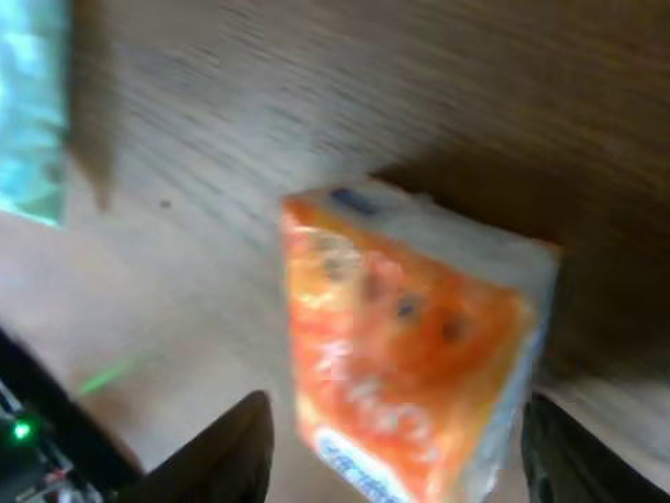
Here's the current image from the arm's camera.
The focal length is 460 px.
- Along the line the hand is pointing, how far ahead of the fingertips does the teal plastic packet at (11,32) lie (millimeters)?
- 74 millimeters forward.
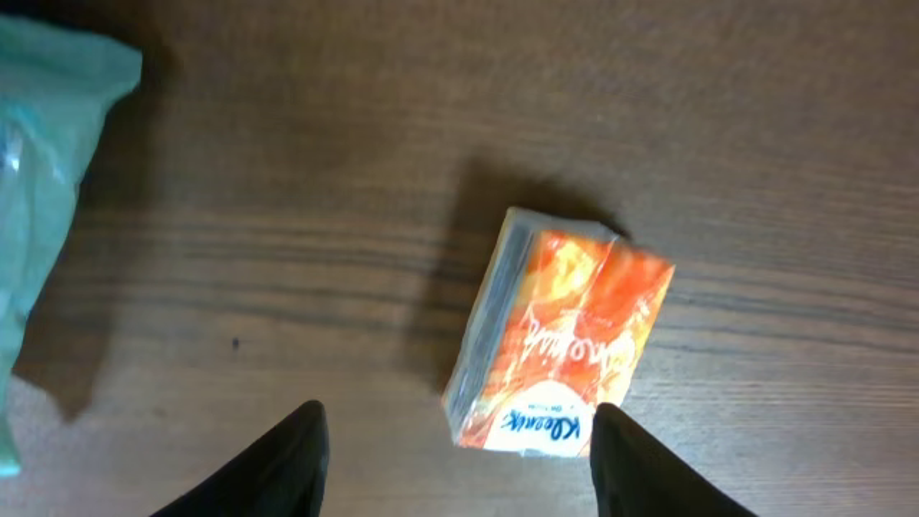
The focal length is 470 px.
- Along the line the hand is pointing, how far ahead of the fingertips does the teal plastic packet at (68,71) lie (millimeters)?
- 45 millimeters forward.
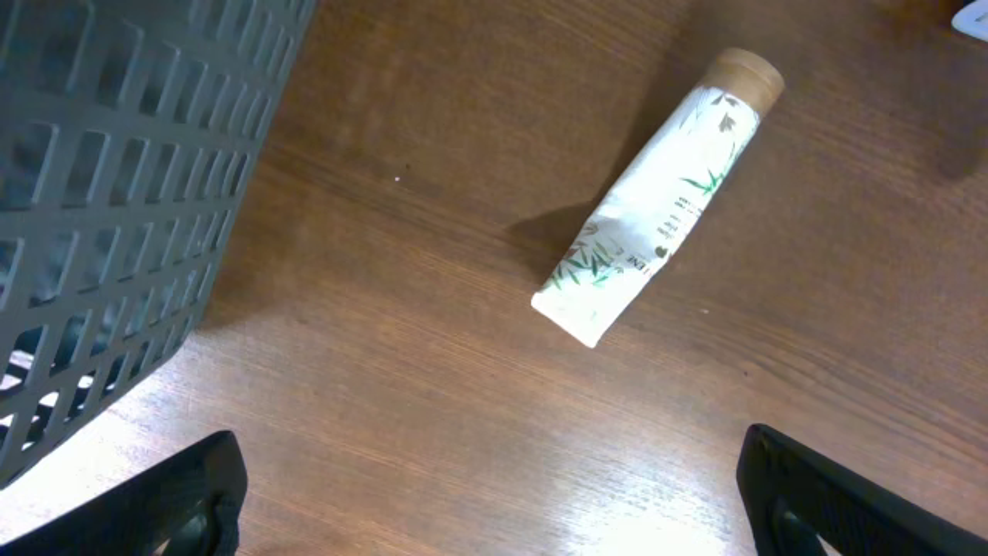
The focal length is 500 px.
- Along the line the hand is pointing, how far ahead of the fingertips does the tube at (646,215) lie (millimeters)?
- 248 millimeters forward.
